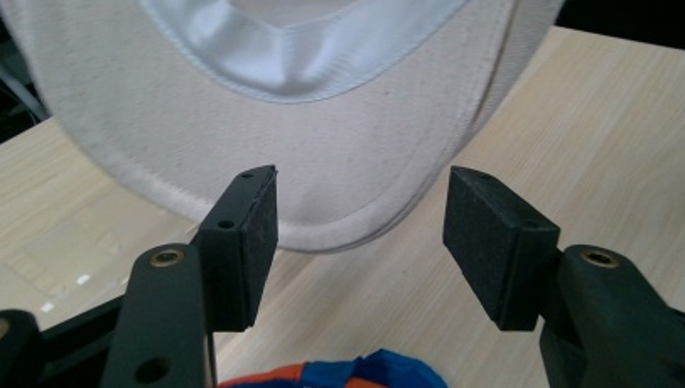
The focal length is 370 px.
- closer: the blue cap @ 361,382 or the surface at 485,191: the surface at 485,191
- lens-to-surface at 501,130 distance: 30.8 centimeters
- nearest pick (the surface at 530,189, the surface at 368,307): the surface at 368,307
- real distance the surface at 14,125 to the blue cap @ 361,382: 186.9 centimeters
